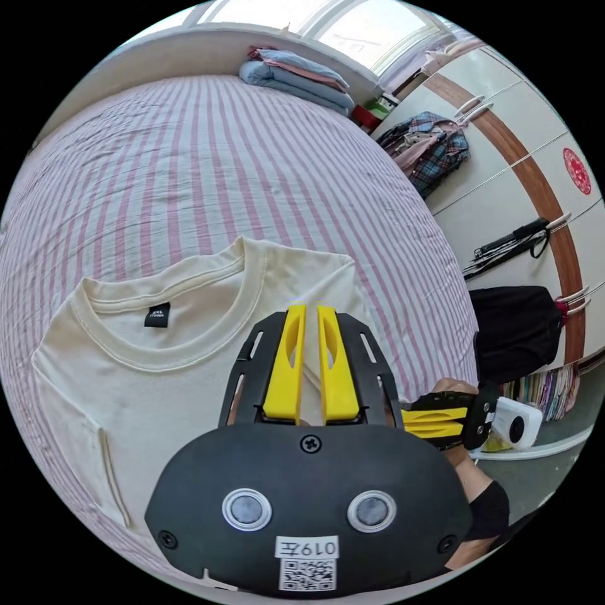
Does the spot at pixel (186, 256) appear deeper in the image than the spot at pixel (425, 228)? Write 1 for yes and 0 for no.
0
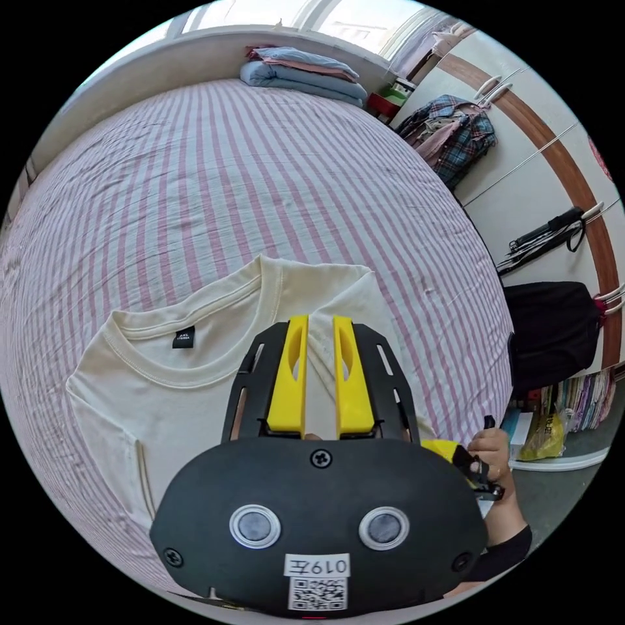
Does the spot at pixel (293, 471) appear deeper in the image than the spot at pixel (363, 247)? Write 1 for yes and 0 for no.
0
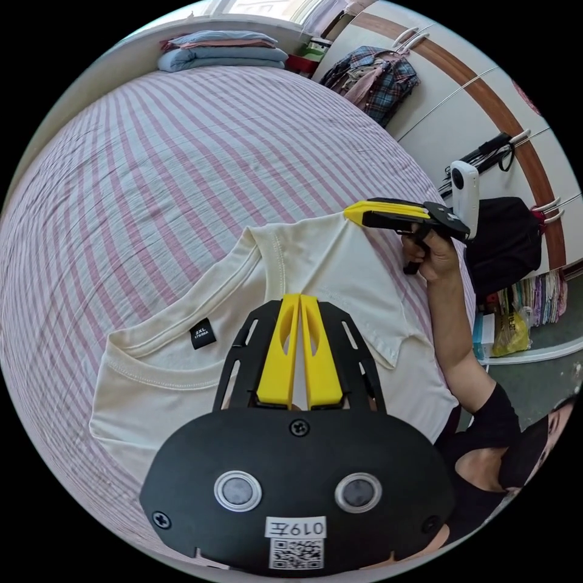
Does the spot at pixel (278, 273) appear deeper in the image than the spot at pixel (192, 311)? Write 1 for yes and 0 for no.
1
